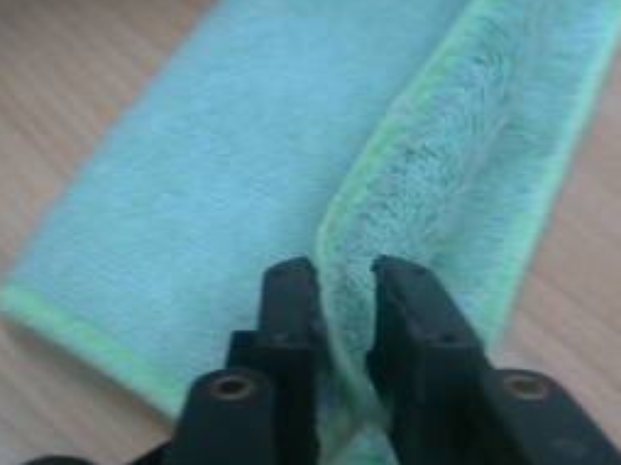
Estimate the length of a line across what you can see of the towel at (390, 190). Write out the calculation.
True size ≈ 12.5 cm
Edges: (173, 56), (522, 272)
Size in the image = √((522 − 173)² + (272 − 56)²) = 410 px
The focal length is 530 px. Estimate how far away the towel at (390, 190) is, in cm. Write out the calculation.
Distance from the camera = focal length × true size ÷ size in the image = 530 × 12.5 ÷ 410 = 16.2 cm
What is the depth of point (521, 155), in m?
0.16
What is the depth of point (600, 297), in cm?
14.2
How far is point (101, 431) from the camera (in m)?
0.13
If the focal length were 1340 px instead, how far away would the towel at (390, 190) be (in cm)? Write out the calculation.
Distance from the camera = focal length × true size ÷ size in the image = 1340 × 12.5 ÷ 410 = 40.9 cm
